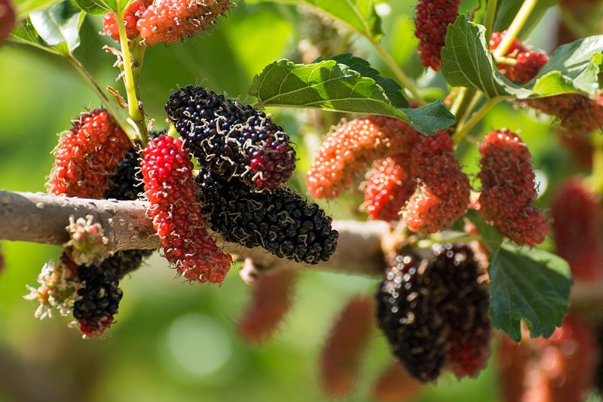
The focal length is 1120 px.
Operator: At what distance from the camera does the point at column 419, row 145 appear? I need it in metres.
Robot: 0.211 meters
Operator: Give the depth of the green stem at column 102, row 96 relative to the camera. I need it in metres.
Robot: 0.201 meters
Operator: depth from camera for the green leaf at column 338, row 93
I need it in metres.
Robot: 0.204 meters
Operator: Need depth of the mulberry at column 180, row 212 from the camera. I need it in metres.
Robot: 0.186 meters
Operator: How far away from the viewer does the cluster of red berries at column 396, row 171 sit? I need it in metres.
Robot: 0.216 meters
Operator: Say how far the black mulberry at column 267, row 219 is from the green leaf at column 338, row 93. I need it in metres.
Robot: 0.029 meters
